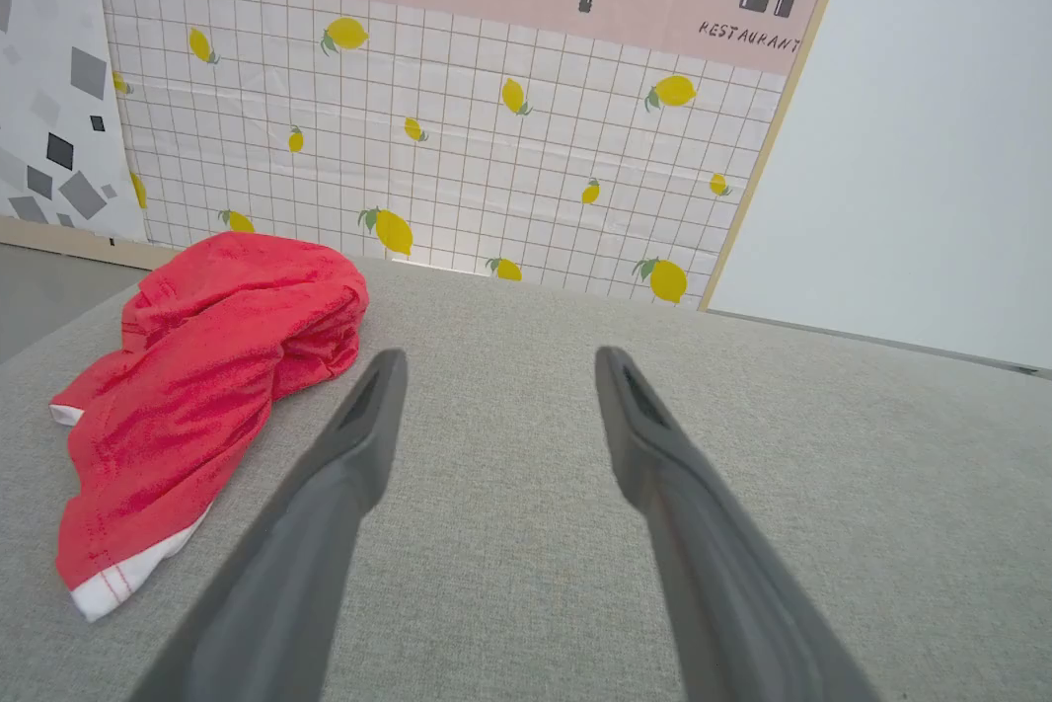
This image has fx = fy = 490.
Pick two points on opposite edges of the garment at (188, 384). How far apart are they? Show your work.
Actual size ~ 24.2 cm
Edge pixels: (60, 522), (319, 245)
Apparent size = sqrt((319 - 60)**2 + (522 - 245)**2) = 379 px
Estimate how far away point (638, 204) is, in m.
0.968
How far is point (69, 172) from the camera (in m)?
1.060
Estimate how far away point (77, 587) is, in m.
0.192
